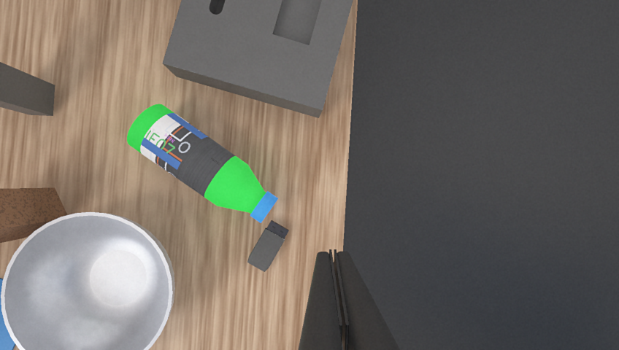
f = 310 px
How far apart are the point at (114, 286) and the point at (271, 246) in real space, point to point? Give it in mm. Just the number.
165
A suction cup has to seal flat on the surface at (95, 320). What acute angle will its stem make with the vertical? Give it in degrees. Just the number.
37
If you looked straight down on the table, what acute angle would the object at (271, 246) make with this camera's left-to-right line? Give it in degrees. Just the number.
60
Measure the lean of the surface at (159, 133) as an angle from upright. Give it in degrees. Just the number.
83
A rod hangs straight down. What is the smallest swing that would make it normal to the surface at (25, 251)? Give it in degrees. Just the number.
80
